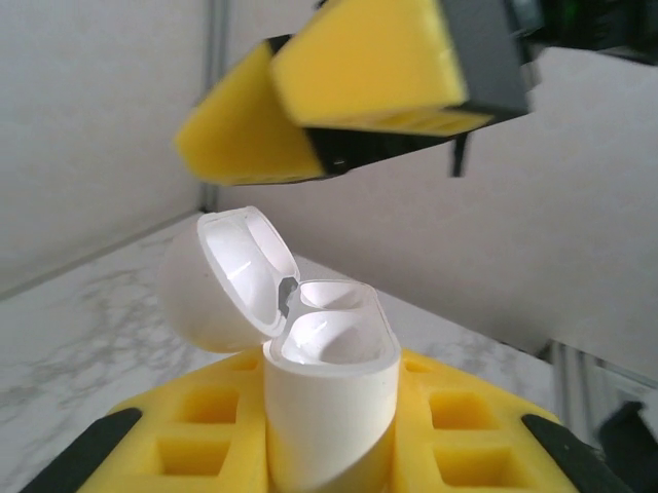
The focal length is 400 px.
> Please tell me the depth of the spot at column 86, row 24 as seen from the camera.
Maybe 52.2 centimeters.
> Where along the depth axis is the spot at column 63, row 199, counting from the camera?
59.0 centimeters from the camera.
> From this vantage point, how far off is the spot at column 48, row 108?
I'd estimate 51.8 centimeters.
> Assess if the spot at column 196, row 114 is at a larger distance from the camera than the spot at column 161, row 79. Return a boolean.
false
